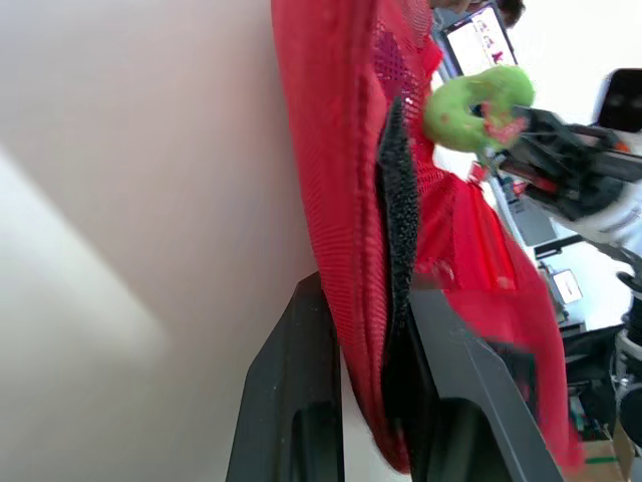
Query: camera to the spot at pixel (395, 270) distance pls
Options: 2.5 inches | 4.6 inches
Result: 2.5 inches
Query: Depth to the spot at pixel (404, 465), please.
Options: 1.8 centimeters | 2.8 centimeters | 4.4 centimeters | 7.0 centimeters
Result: 7.0 centimeters
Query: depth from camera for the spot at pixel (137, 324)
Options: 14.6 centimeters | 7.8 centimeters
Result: 7.8 centimeters
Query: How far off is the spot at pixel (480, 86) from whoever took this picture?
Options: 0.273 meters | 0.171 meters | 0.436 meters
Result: 0.273 meters
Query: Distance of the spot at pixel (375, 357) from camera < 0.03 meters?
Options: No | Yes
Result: No
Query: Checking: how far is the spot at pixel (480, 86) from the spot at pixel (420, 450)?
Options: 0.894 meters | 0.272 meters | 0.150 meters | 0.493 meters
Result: 0.272 meters
